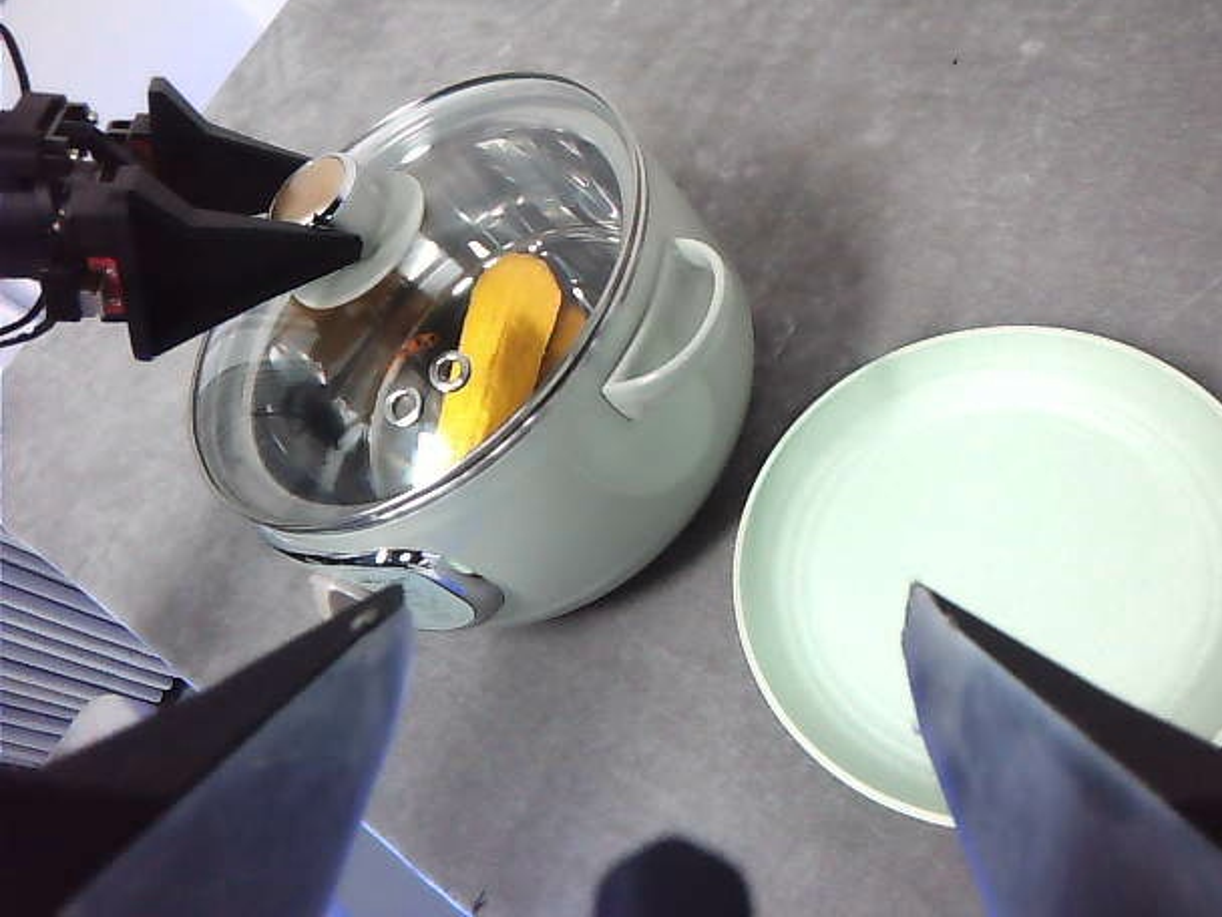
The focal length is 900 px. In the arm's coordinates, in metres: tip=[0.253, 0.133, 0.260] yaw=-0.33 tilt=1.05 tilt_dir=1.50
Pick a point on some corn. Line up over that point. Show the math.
Corn: at (505, 344)
Spot straight below the gripper: (938, 894)
Error right in the picture ≈ -0.148 m
Error up in the picture ≈ 0.229 m
Picture right, in the arm's axes = (cos(yaw), sin(yaw)) = (cos(-0.33), sin(-0.33)) = (0.946, -0.324)
Picture up, in the arm's axes = (-sin(yaw), cos(yaw)) = (0.324, 0.946)
Move = error right * picture right + error up * picture up = -0.148 * (0.946, -0.324) + 0.229 * (0.324, 0.946) = (-0.066, 0.265) m
Goal = tip + move = (0.253, 0.133) + (-0.066, 0.265) = (0.187, 0.398) m
Length of the move = sqrt((-0.066)^2 + 0.265^2) = 0.273 m
Lined up to begin with (within 0.02 m)? 0.273 >= 0.02, so no
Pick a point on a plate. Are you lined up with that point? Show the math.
Plate: at (1005, 558)
Spot straight below the gripper: (938, 894)
Error right in the picture ≈ 0.049 m
Error up in the picture ≈ 0.116 m
Picture right, in the arm's axes = (cos(yaw), sin(yaw)) = (cos(-0.33), sin(-0.33)) = (0.946, -0.324)
Picture up, in the arm's axes = (-sin(yaw), cos(yaw)) = (0.324, 0.946)
Move = error right * picture right + error up * picture up = 0.049 * (0.946, -0.324) + 0.116 * (0.324, 0.946) = (0.084, 0.094) m
Goal = tip + move = (0.253, 0.133) + (0.084, 0.094) = (0.337, 0.227) m
Length of the move = sqrt(0.084^2 + 0.094^2) = 0.126 m
Lined up (within 0.02 m)? 0.126 >= 0.02, so no
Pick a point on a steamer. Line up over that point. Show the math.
Steamer: at (605, 497)
Spot straight below the gripper: (938, 894)
Error right in the picture ≈ -0.097 m
Error up in the picture ≈ 0.139 m
Picture right, in the arm's axes = (cos(yaw), sin(yaw)) = (cos(-0.33), sin(-0.33)) = (0.946, -0.324)
Picture up, in the arm's axes = (-sin(yaw), cos(yaw)) = (0.324, 0.946)
Move = error right * picture right + error up * picture up = -0.097 * (0.946, -0.324) + 0.139 * (0.324, 0.946) = (-0.047, 0.163) m
Goal = tip + move = (0.253, 0.133) + (-0.047, 0.163) = (0.206, 0.296) m
Length of the move = sqrt((-0.047)^2 + 0.163^2) = 0.170 m
Lined up to begin with (within 0.02 m)? 0.170 >= 0.02, so no
